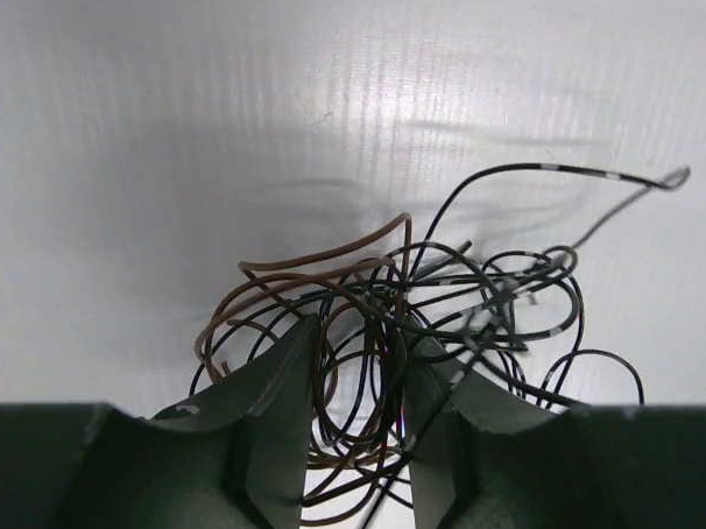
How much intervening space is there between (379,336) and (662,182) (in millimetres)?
114

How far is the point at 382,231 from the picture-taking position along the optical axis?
14.3 centimetres

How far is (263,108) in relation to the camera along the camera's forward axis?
125mm

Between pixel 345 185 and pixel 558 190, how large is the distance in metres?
0.073

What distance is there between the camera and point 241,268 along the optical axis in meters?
0.140

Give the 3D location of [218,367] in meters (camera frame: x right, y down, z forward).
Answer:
(-0.045, 0.035, 0.153)

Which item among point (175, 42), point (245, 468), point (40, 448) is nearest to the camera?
point (40, 448)

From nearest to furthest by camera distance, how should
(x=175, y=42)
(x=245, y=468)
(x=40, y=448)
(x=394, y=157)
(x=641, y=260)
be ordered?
(x=40, y=448) < (x=245, y=468) < (x=175, y=42) < (x=394, y=157) < (x=641, y=260)

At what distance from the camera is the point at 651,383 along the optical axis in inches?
7.77

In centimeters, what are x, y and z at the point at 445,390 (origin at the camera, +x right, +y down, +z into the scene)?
(1.7, 2.4, 8.4)

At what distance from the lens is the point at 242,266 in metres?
0.140

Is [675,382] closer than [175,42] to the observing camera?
No

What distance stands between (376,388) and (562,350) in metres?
0.077

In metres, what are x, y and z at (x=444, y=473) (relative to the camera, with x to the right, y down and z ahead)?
(0.016, 0.037, 0.079)

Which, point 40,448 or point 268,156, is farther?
point 268,156

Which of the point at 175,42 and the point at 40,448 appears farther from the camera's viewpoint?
the point at 175,42

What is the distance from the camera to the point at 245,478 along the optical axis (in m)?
0.067

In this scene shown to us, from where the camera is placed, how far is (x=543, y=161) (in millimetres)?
147

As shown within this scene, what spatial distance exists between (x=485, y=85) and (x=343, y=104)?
0.140 feet

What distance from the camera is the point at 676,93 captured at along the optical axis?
5.77 inches

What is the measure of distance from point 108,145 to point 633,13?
0.506ft

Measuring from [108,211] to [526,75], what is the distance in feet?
0.415

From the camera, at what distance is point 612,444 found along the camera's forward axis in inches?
1.27
